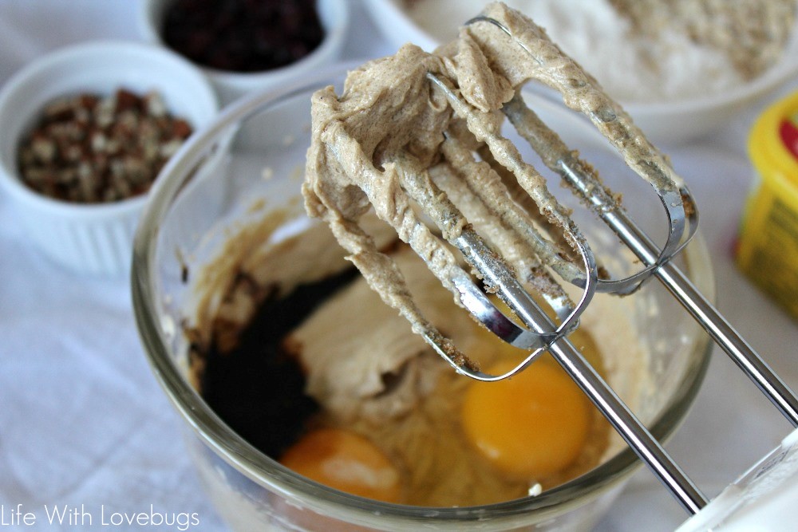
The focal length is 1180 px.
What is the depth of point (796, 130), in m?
0.430
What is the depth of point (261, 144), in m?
0.415
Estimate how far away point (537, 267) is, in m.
0.312
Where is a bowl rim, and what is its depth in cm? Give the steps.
Location: (294, 481)
Edge pixels: (131, 269), (665, 493)
Span in the image = √((665 - 131)² + (493 - 269)²) = 579 px
Physical span ≈ 16.2 cm
Distance = focal length · physical span / span in the image = 1180 · 16.2 / 579 = 33.0 cm
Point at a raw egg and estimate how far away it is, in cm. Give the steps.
Location: (527, 419)
Edge pixels: (462, 411), (588, 427)
Span in the image = √((588 - 462)² + (427 - 411)²) = 127 px
Physical span ≈ 4.2 cm
Distance = focal length · physical span / span in the image = 1180 · 4.2 / 127 = 39.0 cm
